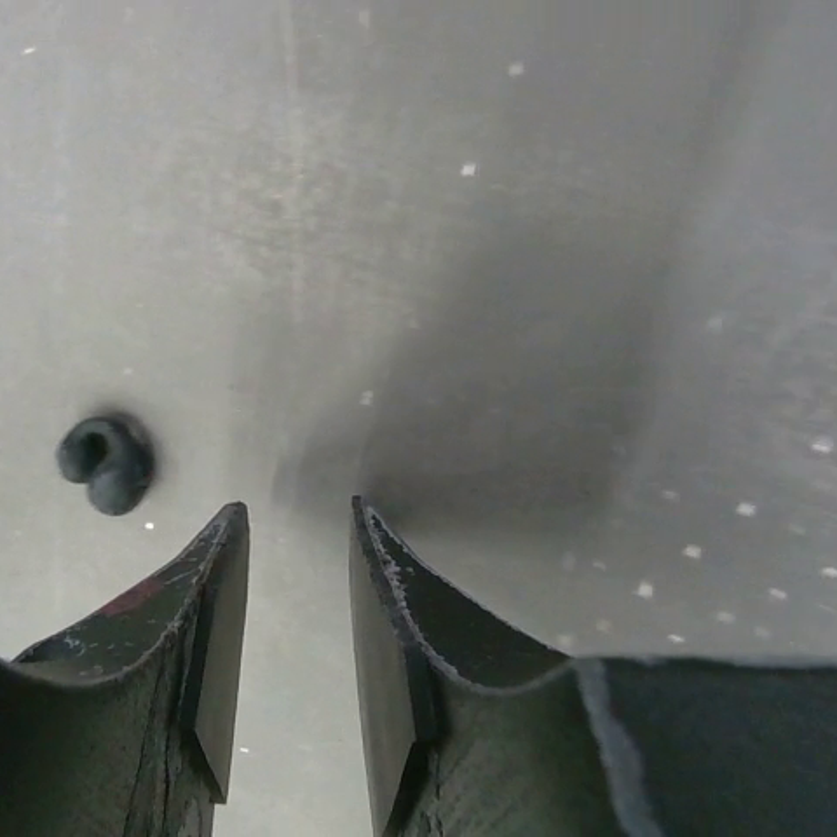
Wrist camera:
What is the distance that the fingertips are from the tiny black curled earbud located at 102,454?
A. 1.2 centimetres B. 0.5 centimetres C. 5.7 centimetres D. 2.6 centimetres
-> C
